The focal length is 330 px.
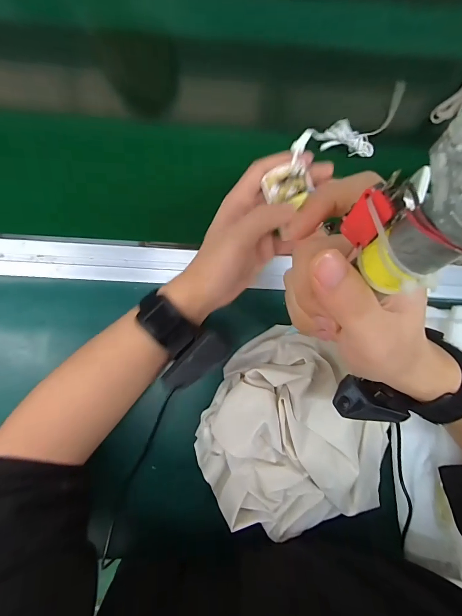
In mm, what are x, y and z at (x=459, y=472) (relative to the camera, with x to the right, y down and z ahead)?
(213, 154, 307)

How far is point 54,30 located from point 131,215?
40.9 cm

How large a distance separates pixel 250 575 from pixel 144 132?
36.89 inches

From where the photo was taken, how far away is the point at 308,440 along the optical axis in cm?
33.5

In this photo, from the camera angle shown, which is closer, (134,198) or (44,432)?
(44,432)

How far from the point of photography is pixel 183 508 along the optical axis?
0.348m

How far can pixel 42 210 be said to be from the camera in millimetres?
757

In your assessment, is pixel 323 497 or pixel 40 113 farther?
pixel 40 113

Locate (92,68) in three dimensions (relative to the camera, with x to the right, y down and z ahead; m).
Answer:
(-0.329, -0.568, 0.778)

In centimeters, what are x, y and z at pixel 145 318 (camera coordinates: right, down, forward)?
(-7.3, 0.9, 27.8)

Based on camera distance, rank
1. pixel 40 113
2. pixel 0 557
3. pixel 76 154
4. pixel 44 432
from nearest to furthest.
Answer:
pixel 0 557
pixel 44 432
pixel 40 113
pixel 76 154

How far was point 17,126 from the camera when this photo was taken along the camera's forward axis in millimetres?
683

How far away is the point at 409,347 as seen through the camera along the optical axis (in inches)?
7.10

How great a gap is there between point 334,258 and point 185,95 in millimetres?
942

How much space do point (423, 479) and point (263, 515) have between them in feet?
0.564

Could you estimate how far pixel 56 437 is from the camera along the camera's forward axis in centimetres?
27.4

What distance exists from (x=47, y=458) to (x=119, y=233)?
2.393 feet

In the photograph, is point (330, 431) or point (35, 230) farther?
point (35, 230)

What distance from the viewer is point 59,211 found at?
78.7cm

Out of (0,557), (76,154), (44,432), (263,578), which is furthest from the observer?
(76,154)

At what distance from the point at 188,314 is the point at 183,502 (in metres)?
0.210

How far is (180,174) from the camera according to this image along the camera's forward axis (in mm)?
950

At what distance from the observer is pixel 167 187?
0.947m
